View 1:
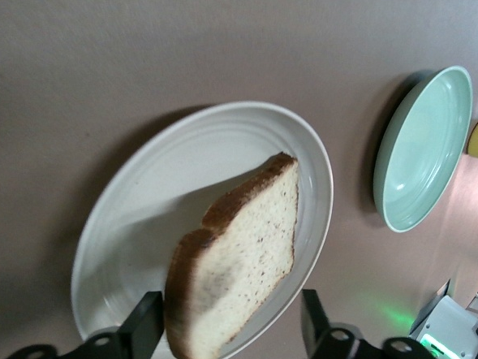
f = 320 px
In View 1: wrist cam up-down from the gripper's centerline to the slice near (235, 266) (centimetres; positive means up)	1.4
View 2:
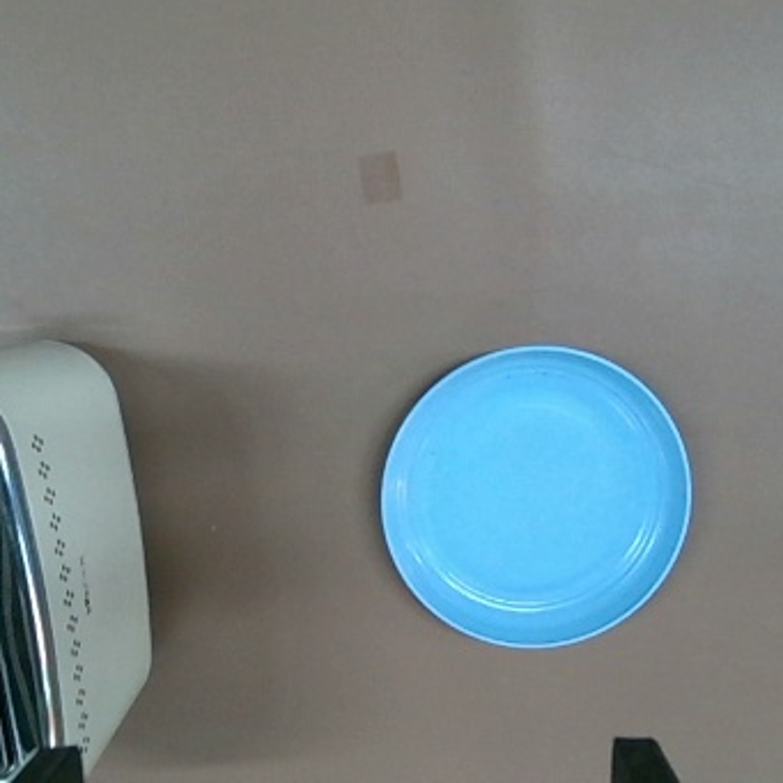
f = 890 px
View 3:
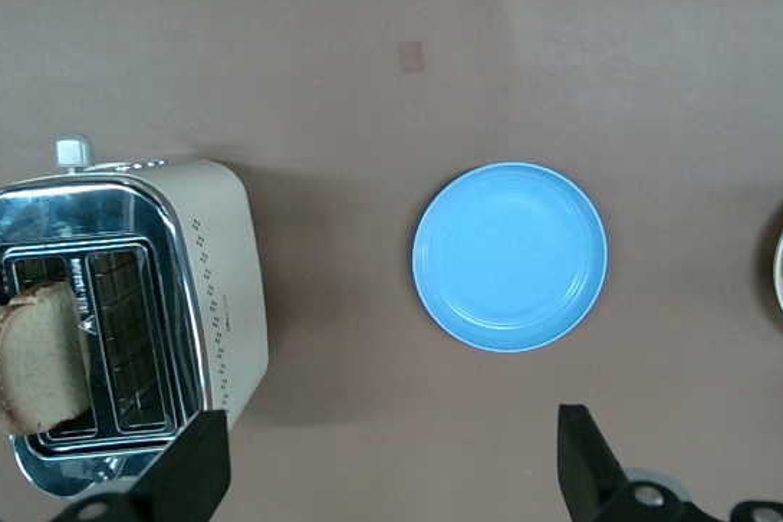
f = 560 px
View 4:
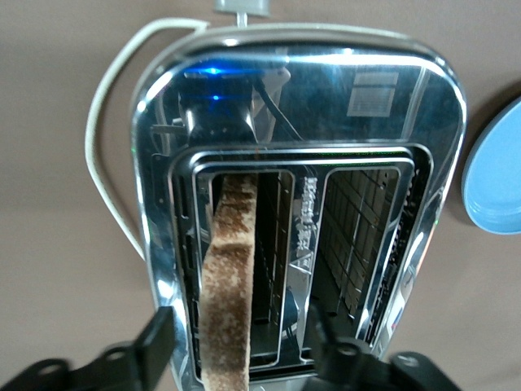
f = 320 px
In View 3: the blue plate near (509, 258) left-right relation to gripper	right
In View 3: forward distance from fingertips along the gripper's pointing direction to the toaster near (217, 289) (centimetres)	28.1
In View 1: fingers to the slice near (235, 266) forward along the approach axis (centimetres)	1.5
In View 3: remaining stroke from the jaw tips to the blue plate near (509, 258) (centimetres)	41.6
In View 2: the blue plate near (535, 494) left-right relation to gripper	right
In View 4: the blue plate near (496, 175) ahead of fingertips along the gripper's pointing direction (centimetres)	22.3
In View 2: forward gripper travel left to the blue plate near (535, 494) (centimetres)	41.8
